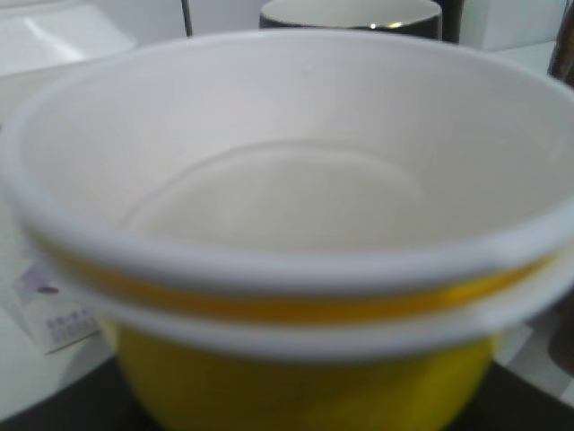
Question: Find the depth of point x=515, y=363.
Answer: 141 mm

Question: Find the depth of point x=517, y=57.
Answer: 423 mm

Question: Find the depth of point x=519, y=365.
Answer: 141 mm

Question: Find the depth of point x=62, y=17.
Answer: 117 mm

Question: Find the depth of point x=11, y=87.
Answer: 109 mm

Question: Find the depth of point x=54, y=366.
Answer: 145 mm

